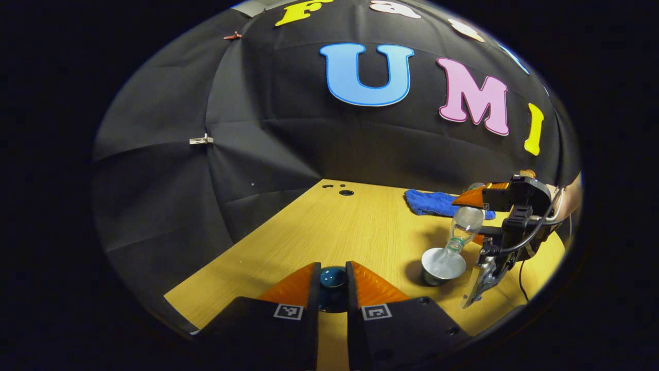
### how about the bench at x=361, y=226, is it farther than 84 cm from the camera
No

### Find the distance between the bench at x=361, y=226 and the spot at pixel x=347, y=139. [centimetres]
38.0 cm

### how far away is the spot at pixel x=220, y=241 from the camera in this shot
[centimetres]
58.0 cm

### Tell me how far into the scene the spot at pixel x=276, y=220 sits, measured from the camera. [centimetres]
40.0 cm

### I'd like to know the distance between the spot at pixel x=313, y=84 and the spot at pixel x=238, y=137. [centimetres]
39.3 cm

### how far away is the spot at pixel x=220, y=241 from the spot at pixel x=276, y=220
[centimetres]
42.9 cm

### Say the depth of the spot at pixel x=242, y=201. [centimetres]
65.2 cm

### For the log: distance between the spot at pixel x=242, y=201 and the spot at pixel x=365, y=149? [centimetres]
57.1 cm

